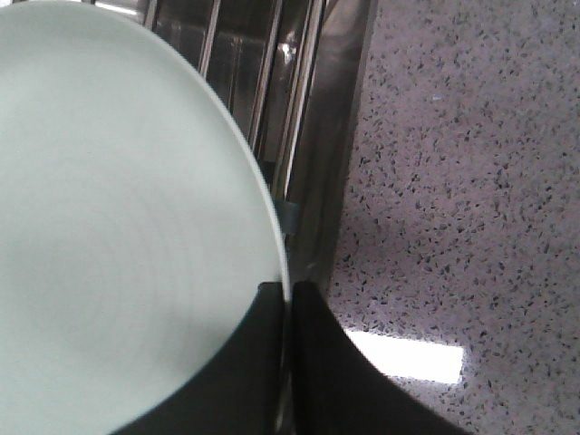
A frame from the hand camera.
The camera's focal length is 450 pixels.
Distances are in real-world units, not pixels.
1. Measure how far the point at x=289, y=247 and the point at x=15, y=18 are from each other.
13.1 cm
2. Figure out the depth difference between the point at x=341, y=236 and the closer point at x=15, y=18
4.9 cm
3. Next, the distance between the point at x=467, y=81 and the point at x=430, y=97.
1.9 cm
4. What's farther from the viewpoint: the point at x=289, y=247 or the point at x=27, y=168?
the point at x=289, y=247
